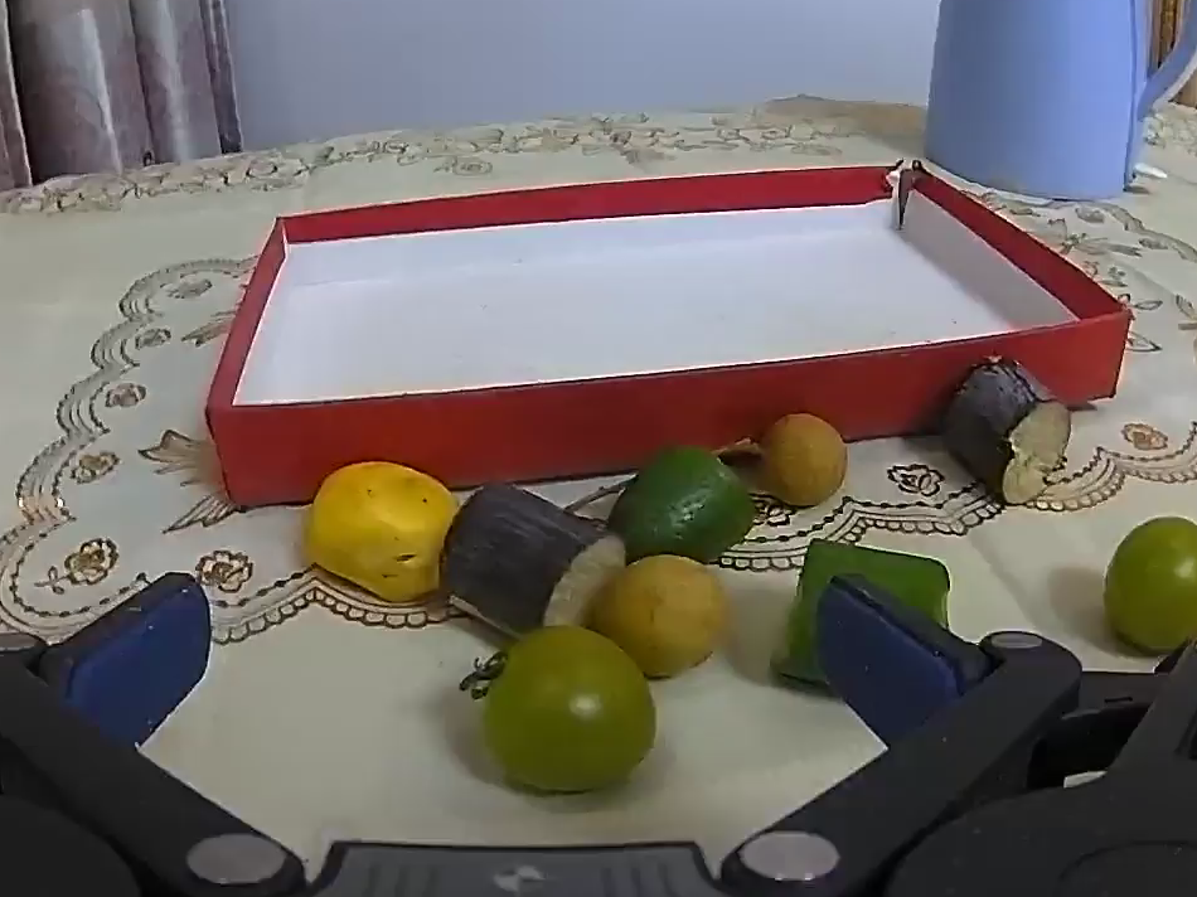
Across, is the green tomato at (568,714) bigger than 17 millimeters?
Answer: Yep
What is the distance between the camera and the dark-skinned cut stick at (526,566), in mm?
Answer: 213 millimeters
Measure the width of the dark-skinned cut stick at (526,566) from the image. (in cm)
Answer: 3.8 centimeters
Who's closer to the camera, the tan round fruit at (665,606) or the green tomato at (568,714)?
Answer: The green tomato
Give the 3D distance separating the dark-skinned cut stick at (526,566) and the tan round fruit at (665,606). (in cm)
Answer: 3.3 centimeters
